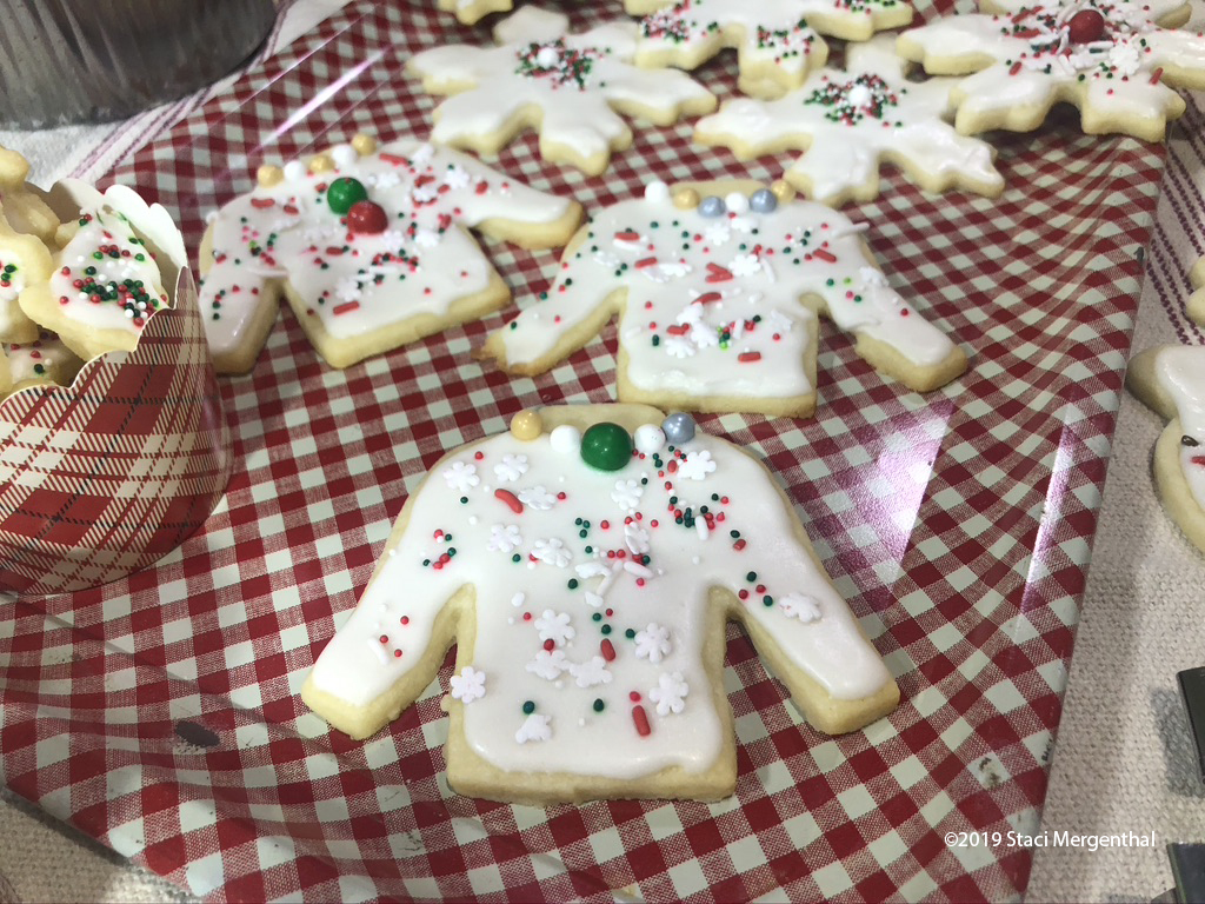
Teleop here, how wide is the sweater-shaped cookie at (597, 612) so I can set the jaws, in cm?
Answer: Probably around 9.7 cm.
The snowflake-shaped cookie at (858, 132) — real length, in cm?
Answer: Roughly 7.9 cm at its longest.
closest to cam between the snowflake-shaped cookie at (858, 132) and the sweater-shaped cookie at (597, 612)?
Answer: Should be the sweater-shaped cookie.
